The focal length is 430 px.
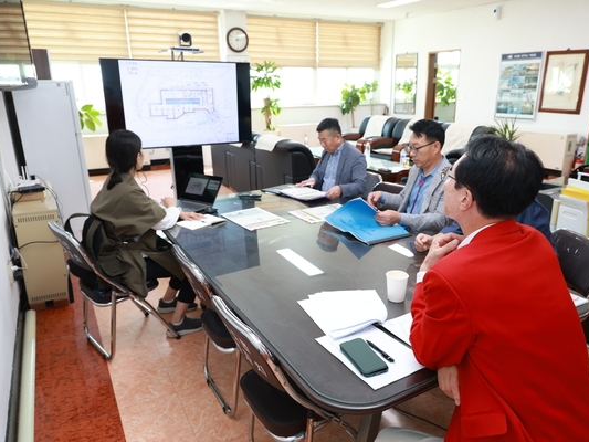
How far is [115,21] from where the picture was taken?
7.27m

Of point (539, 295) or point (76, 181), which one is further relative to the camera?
point (76, 181)

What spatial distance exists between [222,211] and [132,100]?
1115 mm

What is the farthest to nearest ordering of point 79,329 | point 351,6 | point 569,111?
point 351,6 > point 569,111 > point 79,329

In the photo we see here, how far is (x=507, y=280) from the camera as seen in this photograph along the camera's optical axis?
101 cm

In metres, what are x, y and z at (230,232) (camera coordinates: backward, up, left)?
(-2.32, -0.06, 0.34)

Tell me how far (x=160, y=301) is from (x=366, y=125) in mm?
6738

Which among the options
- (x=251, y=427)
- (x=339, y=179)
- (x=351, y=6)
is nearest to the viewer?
(x=251, y=427)

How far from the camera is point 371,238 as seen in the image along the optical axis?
214 centimetres

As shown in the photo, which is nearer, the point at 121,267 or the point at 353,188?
the point at 121,267

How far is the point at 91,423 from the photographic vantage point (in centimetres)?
205

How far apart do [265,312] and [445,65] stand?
26.9ft

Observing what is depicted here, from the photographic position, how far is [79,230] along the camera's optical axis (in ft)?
14.2

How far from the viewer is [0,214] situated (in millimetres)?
2838

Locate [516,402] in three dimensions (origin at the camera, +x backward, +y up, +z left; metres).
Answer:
(-1.01, -0.43, -0.53)

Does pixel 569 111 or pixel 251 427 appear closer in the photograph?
pixel 251 427

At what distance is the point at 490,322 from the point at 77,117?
4.14 m

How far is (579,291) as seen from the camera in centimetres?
188

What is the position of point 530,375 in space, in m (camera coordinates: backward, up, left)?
(-1.00, -0.37, -0.56)

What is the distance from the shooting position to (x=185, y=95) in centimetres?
323

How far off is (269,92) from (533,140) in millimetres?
4906

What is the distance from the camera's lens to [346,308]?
1.46 metres

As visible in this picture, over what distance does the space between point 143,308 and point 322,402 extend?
2219 millimetres
